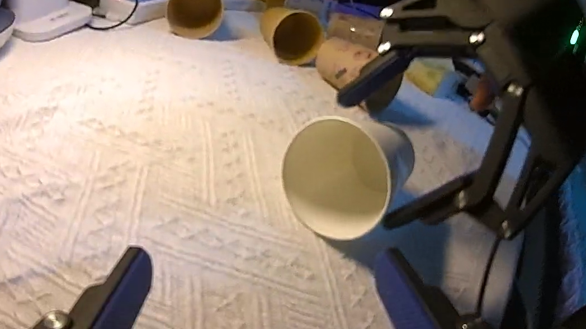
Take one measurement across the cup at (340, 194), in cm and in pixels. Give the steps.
Actual size ≈ 7.1 cm
Edges: (333, 240), (352, 120)
Size in pixels = √((352 − 333)² + (240 − 120)²) = 121 px
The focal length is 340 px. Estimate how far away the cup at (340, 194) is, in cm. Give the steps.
Depth = focal length × actual size ÷ size in pixels = 340 × 7.1 ÷ 121 = 20.0 cm
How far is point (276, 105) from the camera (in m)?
0.317
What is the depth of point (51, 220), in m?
0.153
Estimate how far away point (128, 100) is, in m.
0.258
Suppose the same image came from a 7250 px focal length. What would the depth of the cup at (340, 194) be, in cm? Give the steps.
Depth = focal length × actual size ÷ size in pixels = 7250 × 7.1 ÷ 121 = 425.4 cm
